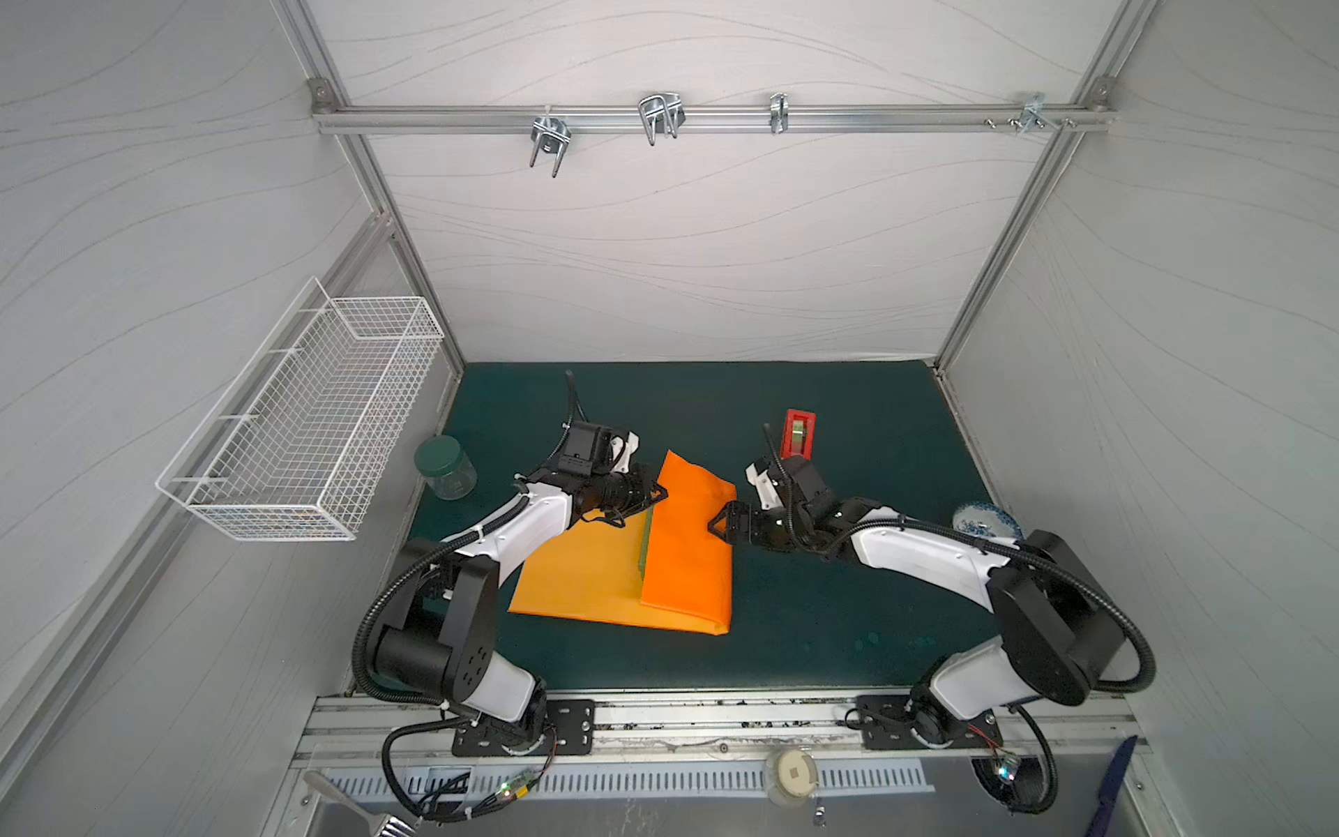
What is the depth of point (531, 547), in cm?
57.7
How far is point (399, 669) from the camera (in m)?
0.447
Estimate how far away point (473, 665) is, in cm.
45.9
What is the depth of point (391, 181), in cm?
92.6
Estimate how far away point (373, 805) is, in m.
0.692
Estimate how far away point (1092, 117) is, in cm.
80.7
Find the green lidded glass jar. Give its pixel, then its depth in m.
(442, 461), 0.931 m
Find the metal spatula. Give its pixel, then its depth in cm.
(383, 824), 67.0 cm
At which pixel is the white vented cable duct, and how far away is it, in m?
(387, 782), 0.677 m
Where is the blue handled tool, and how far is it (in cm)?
(1116, 773), 72.0 cm
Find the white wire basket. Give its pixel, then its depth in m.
(305, 438), 0.706 m
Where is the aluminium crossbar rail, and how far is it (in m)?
(327, 119), 0.793 m
